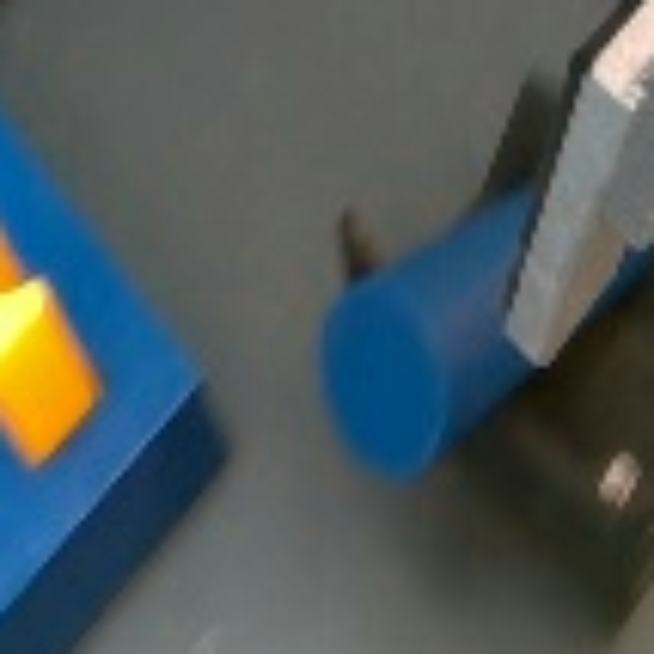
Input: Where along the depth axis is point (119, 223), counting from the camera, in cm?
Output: about 42.2 centimeters
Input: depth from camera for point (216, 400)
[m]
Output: about 0.384 meters
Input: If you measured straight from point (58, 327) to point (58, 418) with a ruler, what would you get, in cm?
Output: about 3.2 centimeters
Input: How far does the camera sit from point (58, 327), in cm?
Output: about 30.0 centimeters
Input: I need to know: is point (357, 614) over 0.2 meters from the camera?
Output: yes
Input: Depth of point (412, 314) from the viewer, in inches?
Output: about 9.7 inches
